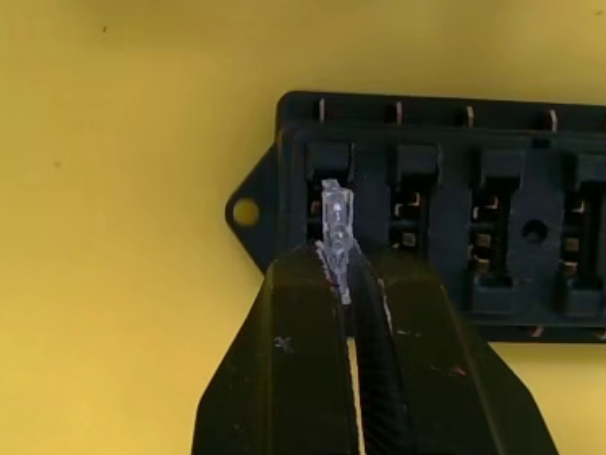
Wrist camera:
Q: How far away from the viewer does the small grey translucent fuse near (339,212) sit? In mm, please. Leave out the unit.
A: 108
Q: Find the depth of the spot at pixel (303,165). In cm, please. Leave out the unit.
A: 11.1
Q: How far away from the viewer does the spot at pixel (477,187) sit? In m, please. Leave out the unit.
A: 0.110
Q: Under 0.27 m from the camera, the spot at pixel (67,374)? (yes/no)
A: yes
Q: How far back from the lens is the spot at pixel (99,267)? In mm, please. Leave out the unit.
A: 128
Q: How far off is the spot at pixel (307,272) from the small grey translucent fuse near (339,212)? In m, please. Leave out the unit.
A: 0.022
